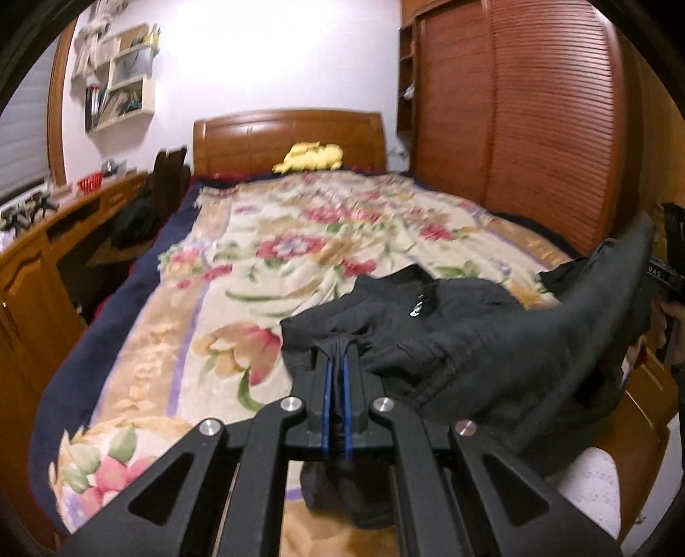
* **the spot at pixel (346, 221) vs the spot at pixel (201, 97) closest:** The spot at pixel (346, 221)
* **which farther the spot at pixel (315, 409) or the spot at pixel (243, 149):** The spot at pixel (243, 149)
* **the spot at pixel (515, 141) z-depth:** 0.88m
